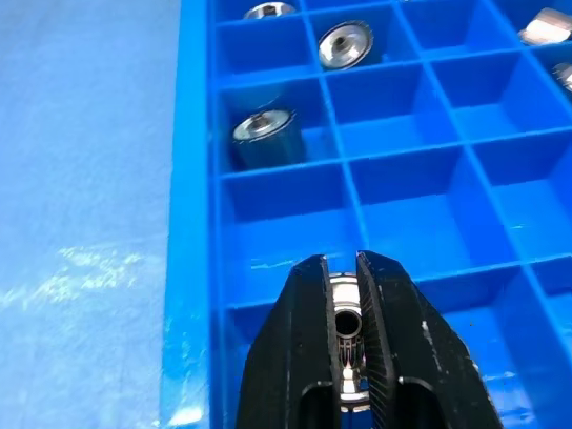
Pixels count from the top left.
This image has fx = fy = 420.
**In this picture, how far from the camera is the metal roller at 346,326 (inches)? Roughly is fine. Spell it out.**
four inches

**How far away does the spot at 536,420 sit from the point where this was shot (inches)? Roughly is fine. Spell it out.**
five inches

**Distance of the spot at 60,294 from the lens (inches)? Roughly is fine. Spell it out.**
eight inches

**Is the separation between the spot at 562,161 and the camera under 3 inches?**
nope

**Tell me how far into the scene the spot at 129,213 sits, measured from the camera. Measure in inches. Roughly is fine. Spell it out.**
nine inches

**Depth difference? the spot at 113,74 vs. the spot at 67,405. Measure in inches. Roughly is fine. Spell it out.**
four inches

